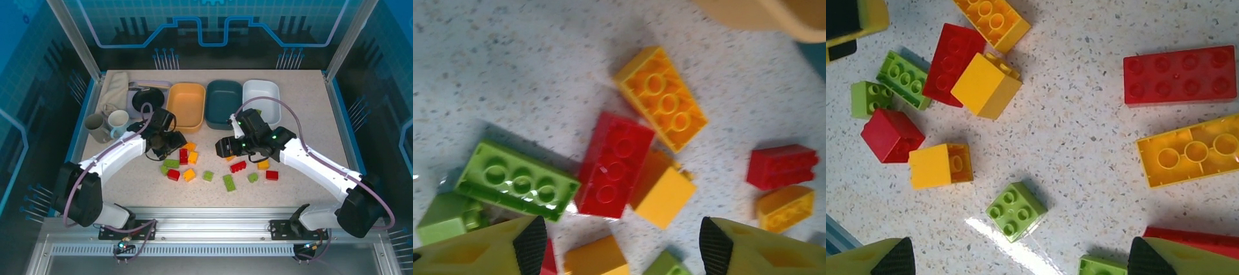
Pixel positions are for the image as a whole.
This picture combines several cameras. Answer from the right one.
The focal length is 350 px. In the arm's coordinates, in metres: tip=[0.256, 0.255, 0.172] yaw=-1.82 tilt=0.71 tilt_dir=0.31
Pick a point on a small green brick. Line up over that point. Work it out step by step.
Small green brick: at (1017, 211)
Spot straight below the gripper: (1116, 203)
Offset right in the image ~ -0.068 m
Offset up in the image ~ -0.006 m
Image right, in the arm's axes = (cos(yaw), sin(yaw)) = (cos(-1.82), sin(-1.82)) = (-0.247, -0.969)
Image up, in the arm's axes = (-sin(yaw), cos(yaw)) = (0.969, -0.247)
Move = offset right * image right + offset up * image up = -0.068 * (-0.247, -0.969) + (-0.006) * (0.969, -0.247) = (0.011, 0.067) m
New position = tip + move = (0.256, 0.255) + (0.011, 0.067) = (0.267, 0.322) m
Length of the move = sqrt(0.011**2 + 0.067**2) = 0.068 m
Lined up before moving (within 0.02 m)? 0.068 >= 0.02, so no
